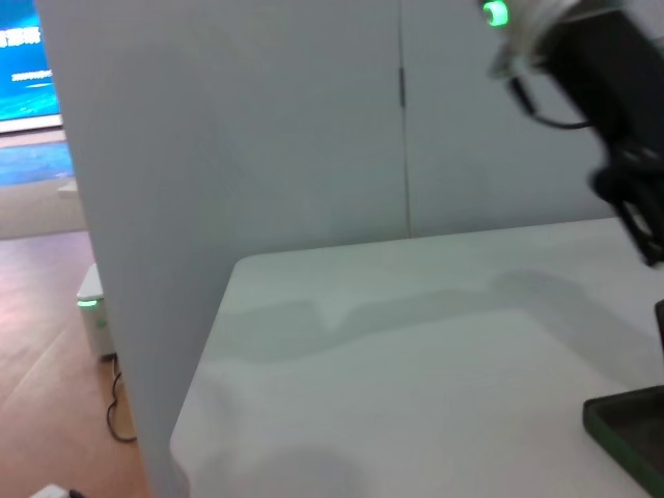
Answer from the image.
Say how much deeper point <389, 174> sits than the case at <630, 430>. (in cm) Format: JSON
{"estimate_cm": 39.7}
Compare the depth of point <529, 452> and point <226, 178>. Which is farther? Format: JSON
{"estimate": "point <226, 178>"}
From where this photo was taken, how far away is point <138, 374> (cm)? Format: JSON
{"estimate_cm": 85.2}
